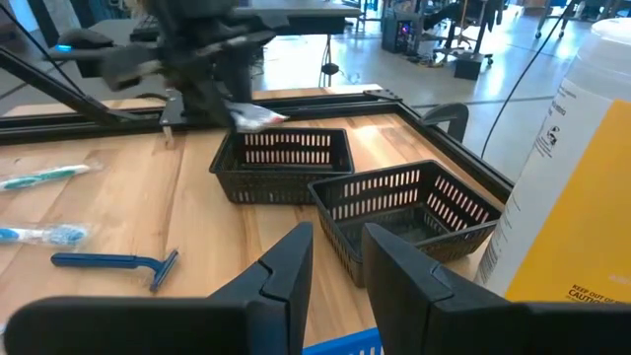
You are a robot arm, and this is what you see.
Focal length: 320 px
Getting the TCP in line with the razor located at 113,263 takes 0.19 metres left and 0.12 metres down.
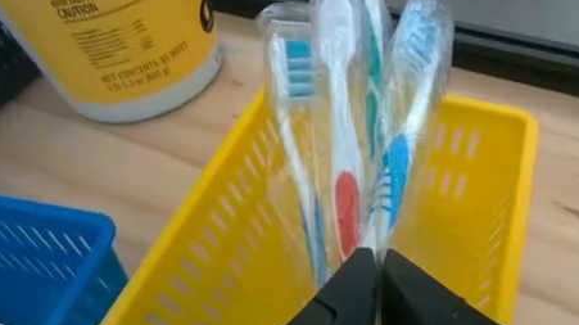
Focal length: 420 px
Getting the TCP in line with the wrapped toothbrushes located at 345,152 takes 0.01 metres left and 0.02 metres up.
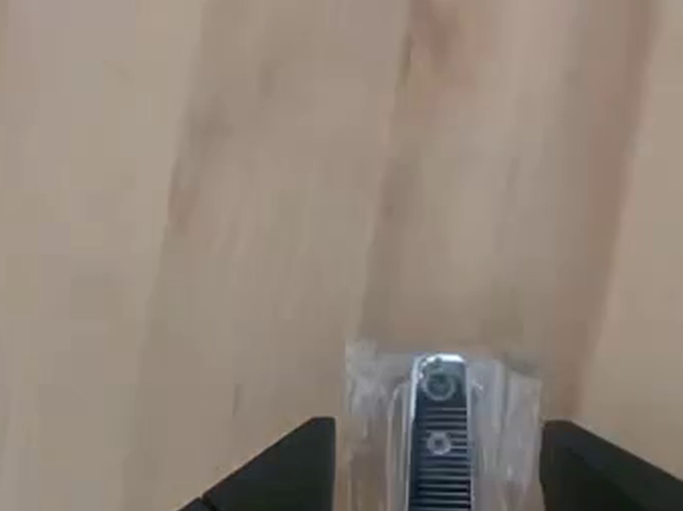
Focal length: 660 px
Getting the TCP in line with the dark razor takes 0.00 metres left and 0.02 metres down.
